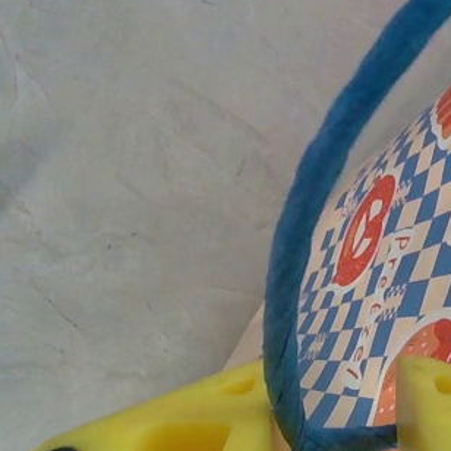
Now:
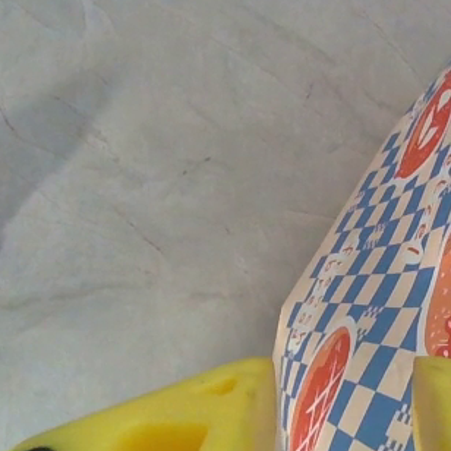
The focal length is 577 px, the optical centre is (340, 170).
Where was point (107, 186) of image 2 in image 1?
[26, 260]
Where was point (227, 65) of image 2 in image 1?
[160, 140]
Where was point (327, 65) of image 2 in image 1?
[259, 143]
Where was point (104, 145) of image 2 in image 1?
[27, 218]
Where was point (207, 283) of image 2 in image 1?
[124, 362]
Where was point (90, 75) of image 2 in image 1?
[17, 146]
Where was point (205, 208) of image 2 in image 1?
[128, 284]
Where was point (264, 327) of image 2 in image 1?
hidden
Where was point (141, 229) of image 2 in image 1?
[59, 305]
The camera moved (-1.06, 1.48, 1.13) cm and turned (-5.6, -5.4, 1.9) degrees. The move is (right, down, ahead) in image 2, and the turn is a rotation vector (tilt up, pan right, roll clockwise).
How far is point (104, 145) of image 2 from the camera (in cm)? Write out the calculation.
Match in image 1: (27, 218)
Lens distortion: small
Corrected for the turn = (27, 218) rotated by (5.6, 5.4, -1.9) degrees = (96, 170)
Shift in y = 170 - 145 = 25 px
Pixels from centre = 170 - 170 = 0 px
Depth = (focal length * move down - pixels from centre * move ahead) / shift = (577 * 1.48 - 0 * 1.13) / 25 = (853.96 - 0) / 25 = 853.96 / 25 = 34.2 cm
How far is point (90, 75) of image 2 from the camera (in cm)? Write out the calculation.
Match in image 1: (17, 146)
Lens distortion: small
Corrected for the turn = (17, 146) rotated by (5.6, 5.4, -1.9) degrees = (81, 101)
Shift in y = 101 - 75 = 26 px
Pixels from centre = 101 - 170 = -69 px
Depth = (focal length * move down - pixels from centre * move ahead) / shift = (577 * 1.48 - (-69) * 1.13) / 26 = (853.96 - (-77.97)) / 26 = 931.93 / 26 = 35.8 cm
